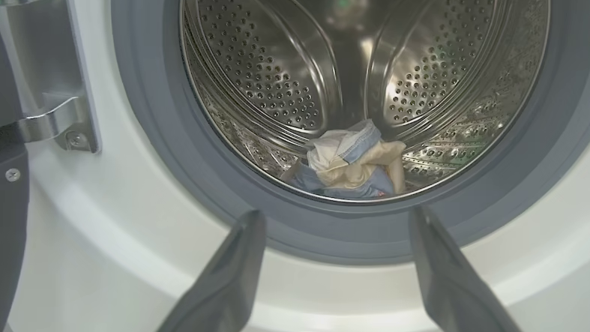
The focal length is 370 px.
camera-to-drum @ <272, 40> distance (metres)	0.60
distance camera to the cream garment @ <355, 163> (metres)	0.39
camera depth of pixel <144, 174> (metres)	0.29
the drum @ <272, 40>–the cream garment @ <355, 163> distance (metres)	0.30
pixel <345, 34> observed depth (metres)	0.57
